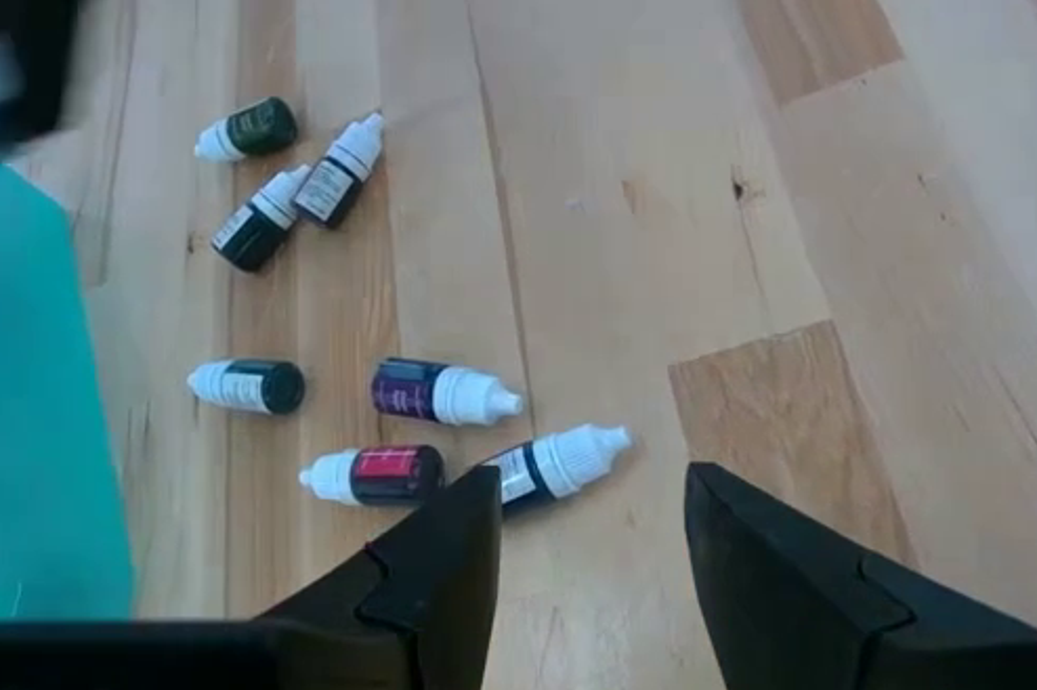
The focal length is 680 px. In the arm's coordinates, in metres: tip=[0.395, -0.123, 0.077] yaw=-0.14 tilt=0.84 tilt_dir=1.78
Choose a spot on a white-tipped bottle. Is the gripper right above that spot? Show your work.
White-tipped bottle: at (557, 464)
Where the gripper would land: (685, 570)
Gap right in the picture ≈ -0.029 m
Gap up in the picture ≈ 0.028 m
Picture right, in the arm's axes = (cos(yaw), sin(yaw)) = (cos(-0.14), sin(-0.14)) = (0.990, -0.140)
Picture up, in the arm's axes = (-sin(yaw), cos(yaw)) = (0.140, 0.990)
Move = gap right · picture right + gap up · picture up = -0.029 · (0.990, -0.140) + 0.028 · (0.140, 0.990) = (-0.025, 0.032) m
Goal = tip + move = (0.395, -0.123) + (-0.025, 0.032) = (0.370, -0.091) m
Distance to move = √((-0.025)² + 0.032²) = 0.041 m
Lined up (within 0.02 m)? 0.041 ≥ 0.02, so no
